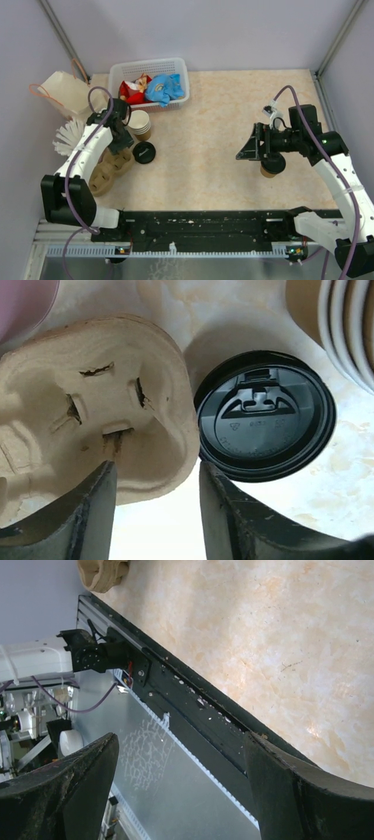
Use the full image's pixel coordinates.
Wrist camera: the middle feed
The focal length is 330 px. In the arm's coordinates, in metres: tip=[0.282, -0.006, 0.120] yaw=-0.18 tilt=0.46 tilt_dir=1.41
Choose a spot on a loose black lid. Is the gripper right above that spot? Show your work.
Loose black lid: at (265, 415)
Spot straight below the gripper: (157, 430)
Error right in the image: about 0.073 m
Error up in the image: about -0.005 m, ignoring height (the point only appears above the landing spot because of the viewpoint)
Image right, in the arm's axes = (cos(yaw), sin(yaw)) = (cos(-0.18), sin(-0.18)) = (0.984, -0.179)
Image up, in the arm's axes = (-sin(yaw), cos(yaw)) = (0.179, 0.984)
Move = error right * image right + error up * image up = 0.073 * (0.984, -0.179) + (-0.005) * (0.179, 0.984) = (0.071, -0.018) m
Target = tip + move = (0.282, -0.006) + (0.071, -0.018) = (0.353, -0.024) m
Distance to move = sqrt(0.071^2 + (-0.018)^2) = 0.073 m
Lined up (within 0.02 m)? 0.073 >= 0.02, so no
